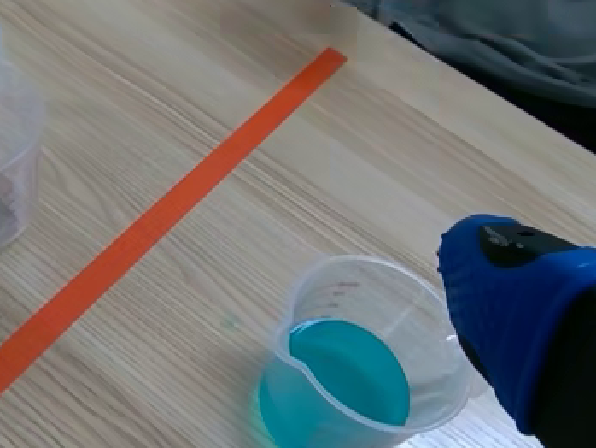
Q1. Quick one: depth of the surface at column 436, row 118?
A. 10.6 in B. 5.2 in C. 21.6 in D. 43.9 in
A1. C

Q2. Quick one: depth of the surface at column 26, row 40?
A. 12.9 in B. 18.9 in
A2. B

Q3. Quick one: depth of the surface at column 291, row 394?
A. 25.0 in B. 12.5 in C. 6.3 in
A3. B

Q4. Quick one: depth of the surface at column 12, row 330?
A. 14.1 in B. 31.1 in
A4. A

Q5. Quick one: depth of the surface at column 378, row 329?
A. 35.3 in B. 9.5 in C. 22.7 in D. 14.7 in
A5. D

